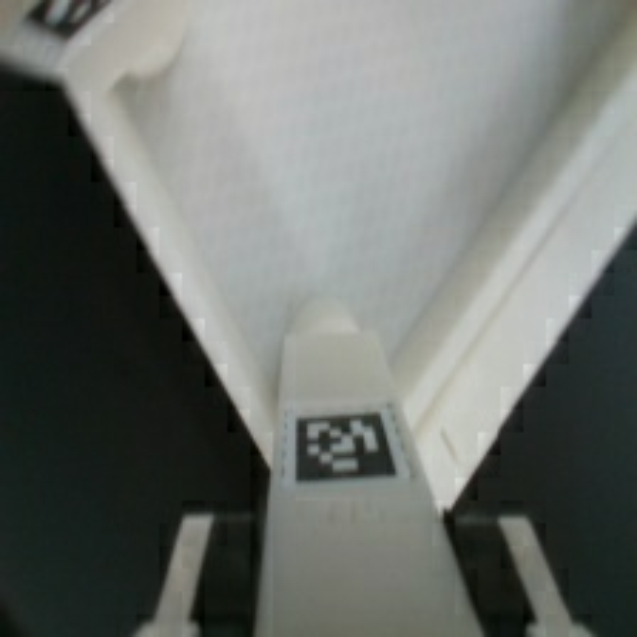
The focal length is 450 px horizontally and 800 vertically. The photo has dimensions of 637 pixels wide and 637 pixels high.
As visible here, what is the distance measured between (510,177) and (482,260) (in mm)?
30

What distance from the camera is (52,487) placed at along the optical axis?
0.569 ft

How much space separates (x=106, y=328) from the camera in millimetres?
170

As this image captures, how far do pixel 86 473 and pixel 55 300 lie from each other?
1.55 inches

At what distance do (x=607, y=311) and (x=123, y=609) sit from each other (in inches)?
8.68

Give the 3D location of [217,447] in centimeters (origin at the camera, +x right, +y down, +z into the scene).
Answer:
(-4.3, 3.1, 18.1)

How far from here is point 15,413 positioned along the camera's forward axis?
16.8 cm

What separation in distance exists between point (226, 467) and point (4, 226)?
94mm

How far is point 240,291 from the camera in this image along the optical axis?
17.5 centimetres

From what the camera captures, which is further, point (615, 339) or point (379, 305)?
point (615, 339)

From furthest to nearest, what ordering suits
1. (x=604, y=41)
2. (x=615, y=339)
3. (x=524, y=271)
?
(x=615, y=339), (x=604, y=41), (x=524, y=271)

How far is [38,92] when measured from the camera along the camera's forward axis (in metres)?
0.16

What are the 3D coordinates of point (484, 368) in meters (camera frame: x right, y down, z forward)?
(0.059, 0.011, 0.163)

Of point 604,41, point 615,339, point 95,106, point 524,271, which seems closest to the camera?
point 95,106

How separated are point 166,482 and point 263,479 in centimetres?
3.8

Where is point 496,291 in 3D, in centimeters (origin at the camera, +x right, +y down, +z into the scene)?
(6.3, -0.4, 16.3)

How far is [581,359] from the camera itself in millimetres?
204

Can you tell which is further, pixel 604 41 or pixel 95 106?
pixel 604 41

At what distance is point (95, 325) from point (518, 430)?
17.9 centimetres

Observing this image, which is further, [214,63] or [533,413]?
[533,413]

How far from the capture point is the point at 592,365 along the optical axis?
0.672 feet

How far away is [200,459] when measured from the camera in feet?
0.59

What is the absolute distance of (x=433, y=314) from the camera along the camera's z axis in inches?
7.09
